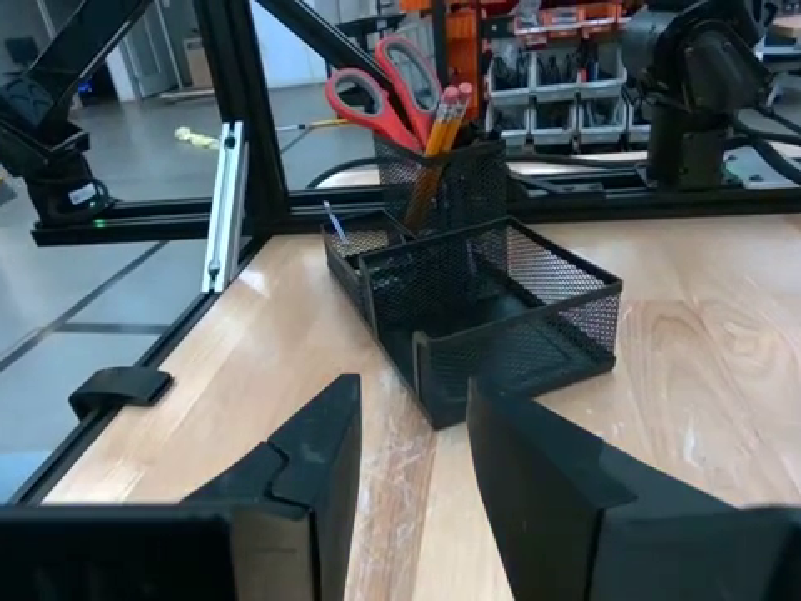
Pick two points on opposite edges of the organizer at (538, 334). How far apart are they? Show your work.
Real size ≈ 12.6 cm
Opposite edges: (378, 338), (590, 264)
Size in pixels = √((590 - 378)² + (338 - 264)²) = 225 px
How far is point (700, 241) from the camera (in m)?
0.387
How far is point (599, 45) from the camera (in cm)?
176.2
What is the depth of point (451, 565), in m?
0.201
